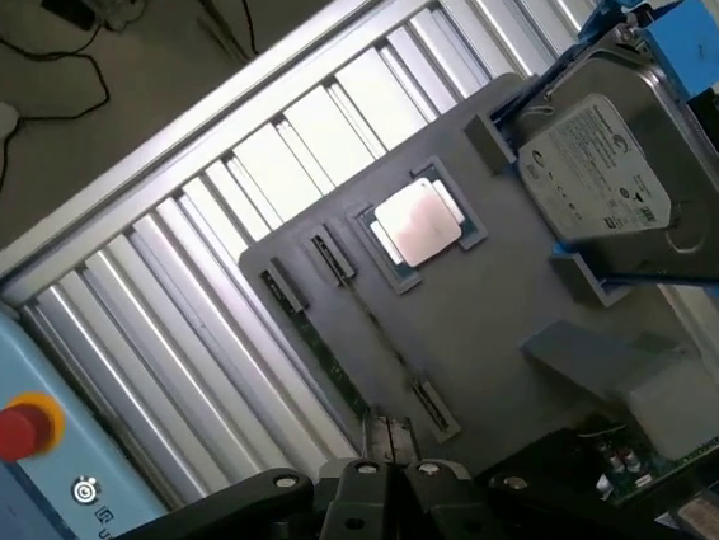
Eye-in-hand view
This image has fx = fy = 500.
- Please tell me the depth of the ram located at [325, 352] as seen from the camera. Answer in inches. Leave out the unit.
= 12.0
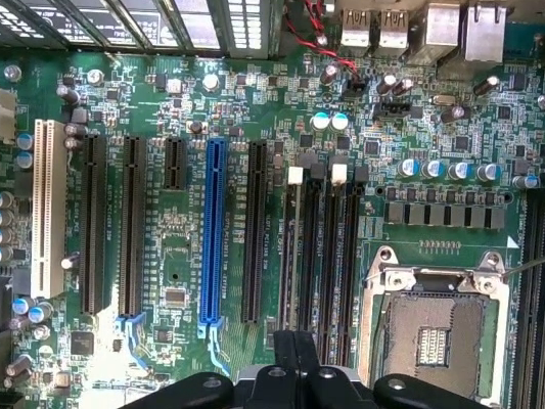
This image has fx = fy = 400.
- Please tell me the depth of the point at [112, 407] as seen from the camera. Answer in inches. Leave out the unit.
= 7.9
